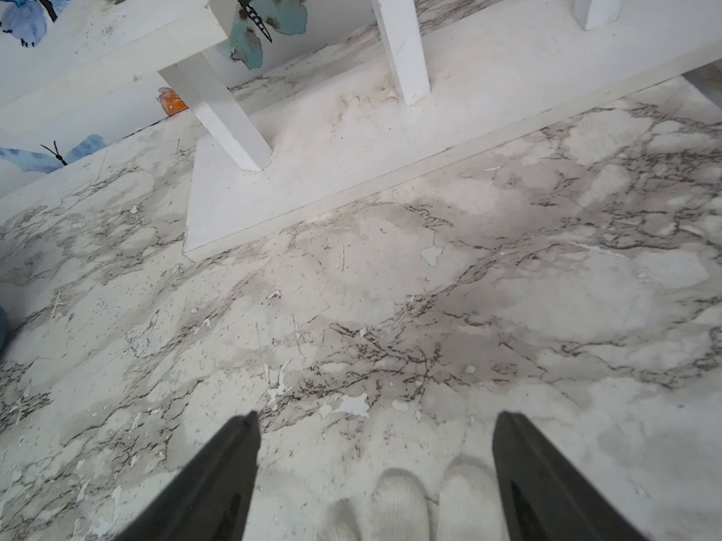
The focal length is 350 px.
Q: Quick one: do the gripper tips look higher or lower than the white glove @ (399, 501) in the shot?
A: higher
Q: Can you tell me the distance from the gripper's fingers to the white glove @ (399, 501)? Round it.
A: 0.11m
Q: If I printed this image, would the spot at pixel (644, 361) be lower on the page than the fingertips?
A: no
